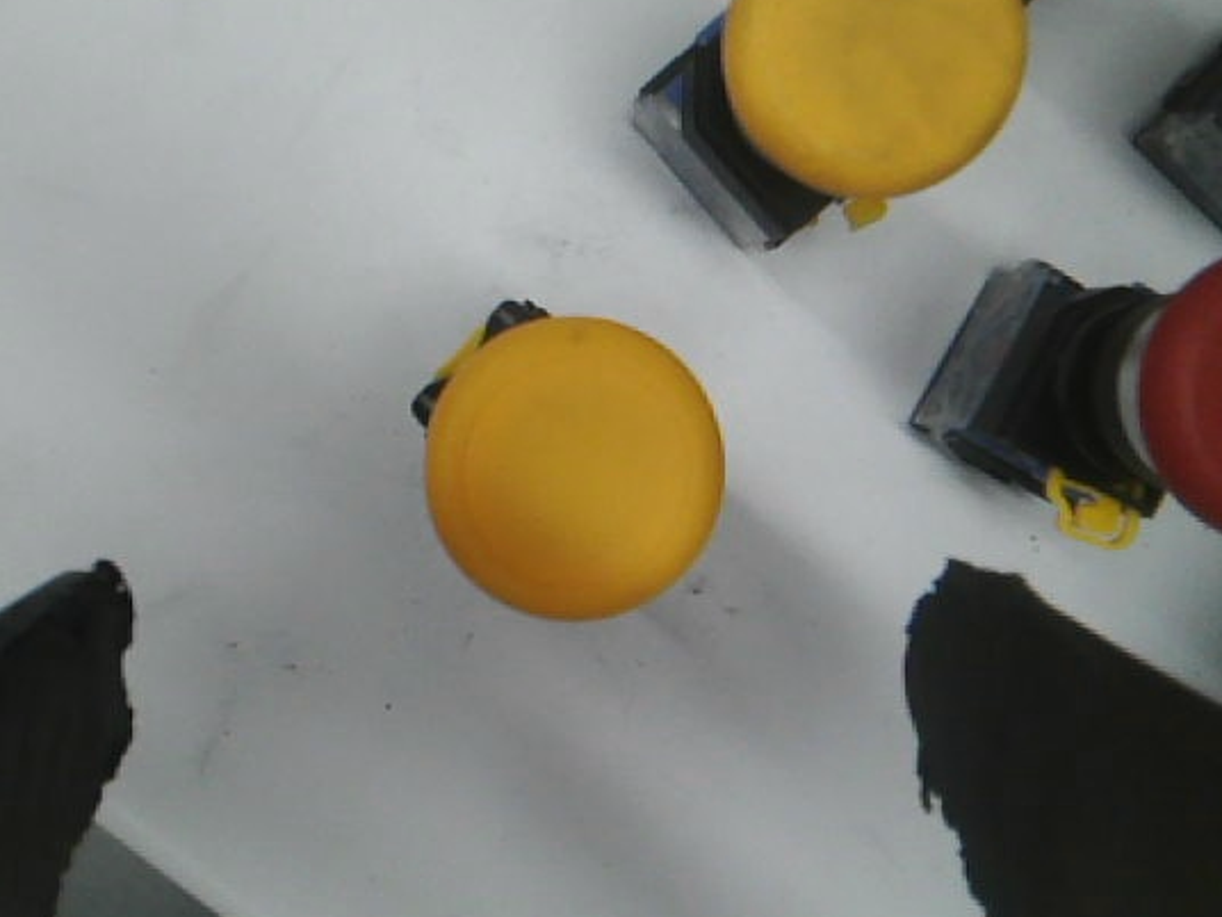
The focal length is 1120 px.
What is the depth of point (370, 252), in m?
0.211
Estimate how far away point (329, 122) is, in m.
0.210
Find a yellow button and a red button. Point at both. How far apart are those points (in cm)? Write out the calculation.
Yellow button: pixel (571, 434), depth ≈ 13.9 cm
Red button: pixel (1200, 366), depth ≈ 14.2 cm
Offset across the image ≈ 8.0 cm
Depth offset = 14.2 − 13.9 = 0.3 cm
Straight-line distance = √(offset across the image² + depth offset²) = √(8.0² + 0.3²) = 8.0 cm
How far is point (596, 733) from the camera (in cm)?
21.7
